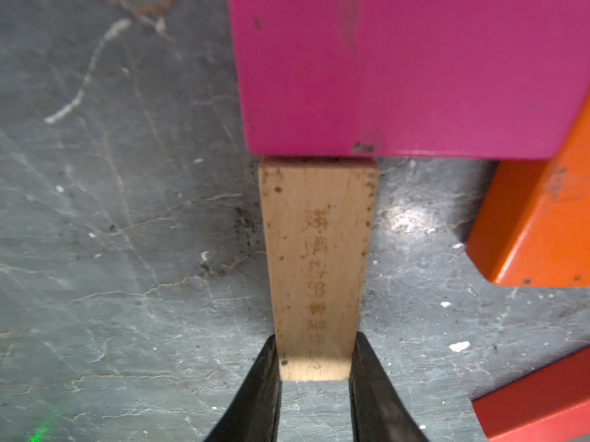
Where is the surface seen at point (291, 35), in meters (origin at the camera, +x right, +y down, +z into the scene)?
(0.000, -0.027, 0.038)

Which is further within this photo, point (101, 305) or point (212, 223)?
point (101, 305)

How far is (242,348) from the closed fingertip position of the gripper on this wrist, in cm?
3.1

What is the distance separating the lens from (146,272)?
3.43 inches

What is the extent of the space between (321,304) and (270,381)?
2.9 centimetres

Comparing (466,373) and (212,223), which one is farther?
(466,373)

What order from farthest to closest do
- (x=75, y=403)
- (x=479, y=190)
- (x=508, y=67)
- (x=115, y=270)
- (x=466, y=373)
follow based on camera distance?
(x=75, y=403) → (x=466, y=373) → (x=115, y=270) → (x=479, y=190) → (x=508, y=67)

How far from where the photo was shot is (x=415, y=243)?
0.074 metres

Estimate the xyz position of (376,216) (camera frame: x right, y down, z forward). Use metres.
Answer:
(0.024, -0.001, 0.070)

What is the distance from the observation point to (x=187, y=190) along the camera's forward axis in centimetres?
7.0

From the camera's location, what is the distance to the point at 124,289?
0.092 metres

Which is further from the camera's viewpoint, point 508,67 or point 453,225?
point 453,225

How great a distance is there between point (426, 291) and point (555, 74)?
0.216 ft

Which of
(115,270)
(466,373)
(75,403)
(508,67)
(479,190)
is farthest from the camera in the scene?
(75,403)

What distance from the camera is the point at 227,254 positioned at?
81 mm

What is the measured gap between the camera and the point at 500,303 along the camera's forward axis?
0.085 m

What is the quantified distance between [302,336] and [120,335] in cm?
7.8

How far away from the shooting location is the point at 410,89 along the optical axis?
0.131 feet

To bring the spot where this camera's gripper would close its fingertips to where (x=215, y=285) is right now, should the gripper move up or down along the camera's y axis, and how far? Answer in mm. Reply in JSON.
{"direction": "up", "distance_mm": 26}

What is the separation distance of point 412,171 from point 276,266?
0.042 m

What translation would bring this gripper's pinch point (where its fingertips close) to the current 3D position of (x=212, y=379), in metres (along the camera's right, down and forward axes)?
(-0.045, 0.021, 0.023)

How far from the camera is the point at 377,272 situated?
8.0 centimetres

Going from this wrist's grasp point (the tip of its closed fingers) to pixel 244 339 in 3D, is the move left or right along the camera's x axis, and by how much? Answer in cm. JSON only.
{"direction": "left", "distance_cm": 2.8}

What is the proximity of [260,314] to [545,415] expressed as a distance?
0.415 feet

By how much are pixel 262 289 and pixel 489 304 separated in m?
0.082

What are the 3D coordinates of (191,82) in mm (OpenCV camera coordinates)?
(-23, -29, 56)

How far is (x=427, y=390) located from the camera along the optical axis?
0.118m
